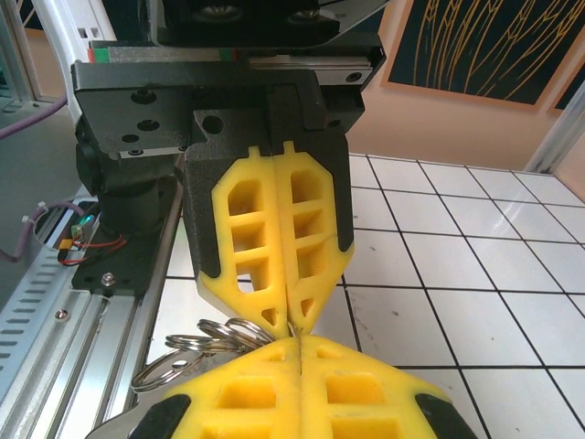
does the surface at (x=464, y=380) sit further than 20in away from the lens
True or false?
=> false
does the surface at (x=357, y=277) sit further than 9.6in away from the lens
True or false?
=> true
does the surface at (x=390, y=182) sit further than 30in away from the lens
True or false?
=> false
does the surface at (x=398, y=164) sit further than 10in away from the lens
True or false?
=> true
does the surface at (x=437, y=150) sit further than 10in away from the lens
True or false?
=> true
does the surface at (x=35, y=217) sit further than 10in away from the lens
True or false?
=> true
